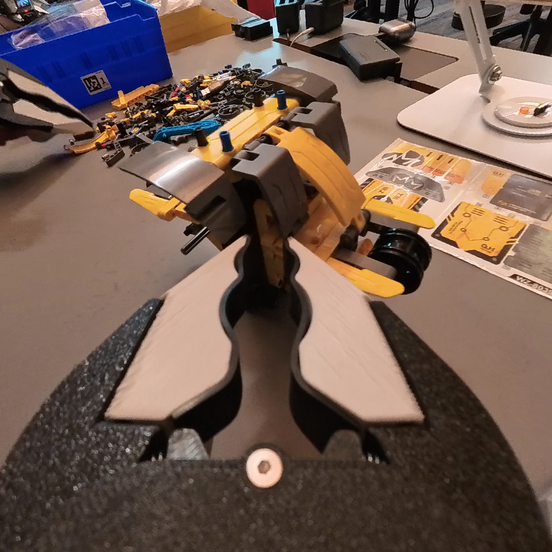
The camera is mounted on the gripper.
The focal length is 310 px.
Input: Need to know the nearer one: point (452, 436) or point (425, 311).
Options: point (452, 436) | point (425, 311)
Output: point (452, 436)
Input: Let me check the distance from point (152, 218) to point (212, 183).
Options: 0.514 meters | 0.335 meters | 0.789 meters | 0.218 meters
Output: 0.218 meters
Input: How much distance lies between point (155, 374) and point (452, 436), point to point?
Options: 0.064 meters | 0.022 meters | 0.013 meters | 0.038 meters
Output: 0.064 meters
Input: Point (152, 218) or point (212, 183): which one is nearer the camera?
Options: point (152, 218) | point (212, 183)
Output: point (212, 183)
